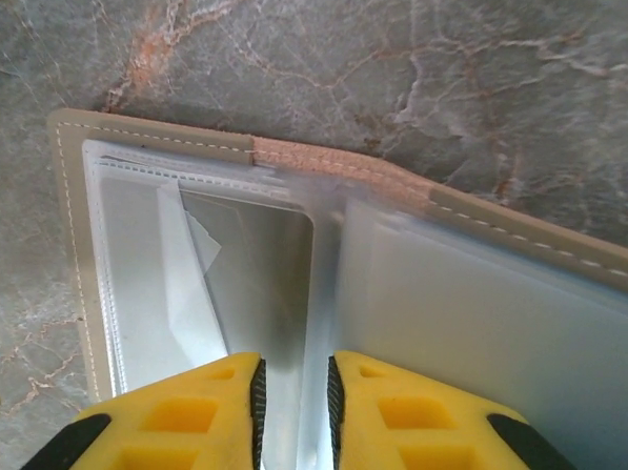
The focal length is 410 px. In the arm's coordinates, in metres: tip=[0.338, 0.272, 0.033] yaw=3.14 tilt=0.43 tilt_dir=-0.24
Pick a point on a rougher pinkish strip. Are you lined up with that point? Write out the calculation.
Rougher pinkish strip: at (323, 161)
Where the gripper would land: (317, 337)
Offset right in the picture ≈ 0.000 m
Offset up in the picture ≈ 0.044 m
Picture right, in the arm's axes = (cos(yaw), sin(yaw)) = (cos(3.14), sin(3.14)) = (-1.000, 0.002)
Picture up, in the arm's axes = (-sin(yaw), cos(yaw)) = (-0.002, -1.000)
Move = offset right × picture right + offset up × picture up = 0.000 × (-1.000, 0.002) + 0.044 × (-0.002, -1.000) = (0.000, -0.044) m
New position = tip + move = (0.338, 0.272) + (0.000, -0.044) = (0.338, 0.228) m
Distance to move = √(0.000² + (-0.044)²) = 0.044 m
Lined up (within 0.02 m)? 0.044 ≥ 0.02, so no
